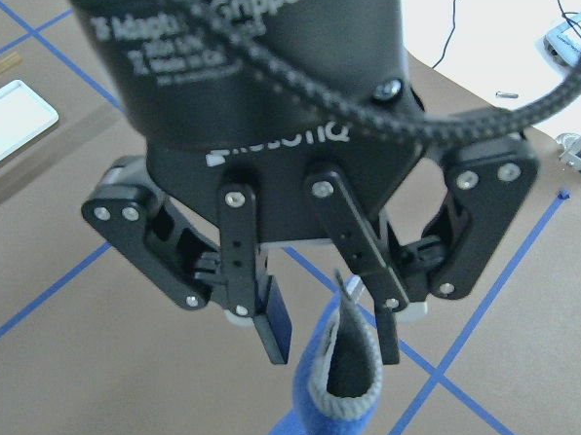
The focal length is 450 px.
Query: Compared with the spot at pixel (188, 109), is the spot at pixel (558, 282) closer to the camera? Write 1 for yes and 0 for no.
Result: 0
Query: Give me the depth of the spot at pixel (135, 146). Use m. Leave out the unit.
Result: 0.646
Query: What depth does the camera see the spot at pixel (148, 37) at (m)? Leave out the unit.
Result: 0.089
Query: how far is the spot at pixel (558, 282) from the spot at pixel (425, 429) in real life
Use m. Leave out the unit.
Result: 0.257
